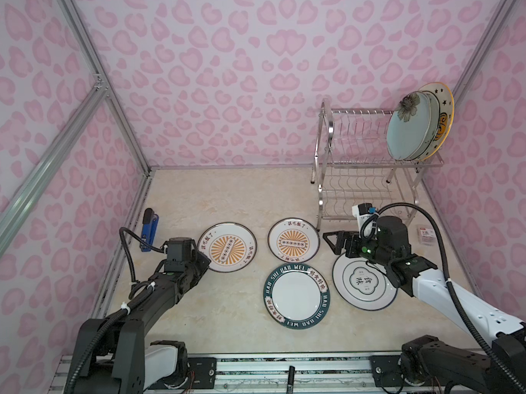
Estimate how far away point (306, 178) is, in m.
1.191
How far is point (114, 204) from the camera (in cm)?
105.2
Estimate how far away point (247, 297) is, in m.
0.883
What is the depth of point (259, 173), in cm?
120.6
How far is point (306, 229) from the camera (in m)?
1.022
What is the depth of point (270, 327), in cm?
82.3
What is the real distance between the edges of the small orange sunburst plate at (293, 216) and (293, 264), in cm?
17.8
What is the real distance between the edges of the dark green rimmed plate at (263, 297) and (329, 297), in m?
0.201
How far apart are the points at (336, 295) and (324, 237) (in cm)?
20.1
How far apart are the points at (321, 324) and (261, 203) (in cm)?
48.0
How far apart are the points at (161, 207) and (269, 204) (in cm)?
41.4
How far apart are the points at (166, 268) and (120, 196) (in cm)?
52.2
